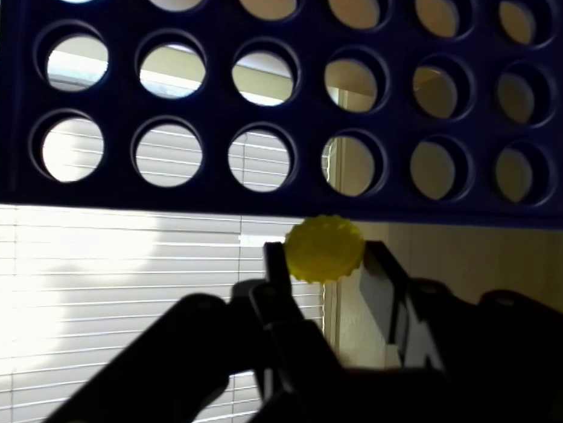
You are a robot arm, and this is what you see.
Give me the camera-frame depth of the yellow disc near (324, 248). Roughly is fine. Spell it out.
sixteen centimetres

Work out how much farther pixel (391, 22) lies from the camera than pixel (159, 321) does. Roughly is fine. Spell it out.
seven centimetres

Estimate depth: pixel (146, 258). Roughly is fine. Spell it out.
sixty-four centimetres

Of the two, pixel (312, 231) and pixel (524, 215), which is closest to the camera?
pixel (312, 231)

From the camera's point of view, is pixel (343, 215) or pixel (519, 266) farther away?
pixel (519, 266)

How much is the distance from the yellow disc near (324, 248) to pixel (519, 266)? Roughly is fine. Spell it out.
one hundred eight centimetres

